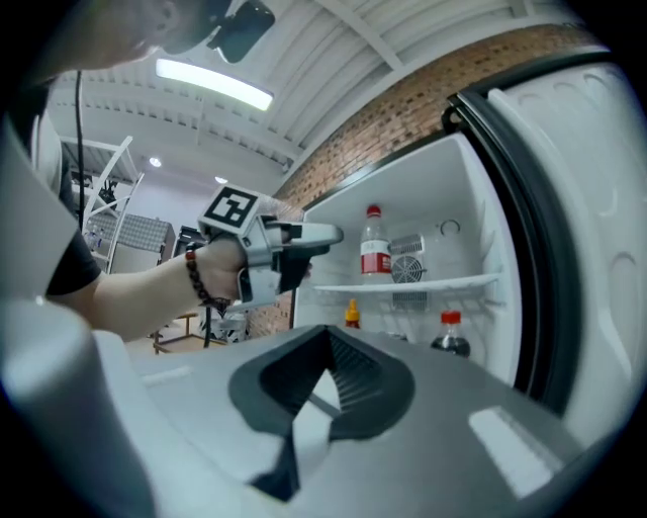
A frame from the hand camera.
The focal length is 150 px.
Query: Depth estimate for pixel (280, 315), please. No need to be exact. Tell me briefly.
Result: The picture puts pixel (280, 315) at a depth of 129 centimeters.
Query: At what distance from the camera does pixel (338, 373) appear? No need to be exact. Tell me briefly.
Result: The camera is separated from pixel (338, 373) by 9 centimeters.
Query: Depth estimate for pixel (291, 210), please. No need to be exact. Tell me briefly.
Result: The scene depth at pixel (291, 210) is 156 centimeters.
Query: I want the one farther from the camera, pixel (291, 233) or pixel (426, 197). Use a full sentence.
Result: Comparing pixel (291, 233) with pixel (426, 197), the object at greater depth is pixel (426, 197).
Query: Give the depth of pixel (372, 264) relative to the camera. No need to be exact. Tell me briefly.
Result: The camera sees pixel (372, 264) at a depth of 28 centimeters.
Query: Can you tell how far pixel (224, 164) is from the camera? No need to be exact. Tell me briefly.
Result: Looking through the camera, pixel (224, 164) is about 169 centimeters away.
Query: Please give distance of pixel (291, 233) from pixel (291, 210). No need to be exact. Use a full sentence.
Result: The segment joining pixel (291, 233) and pixel (291, 210) has a length of 146 centimeters.
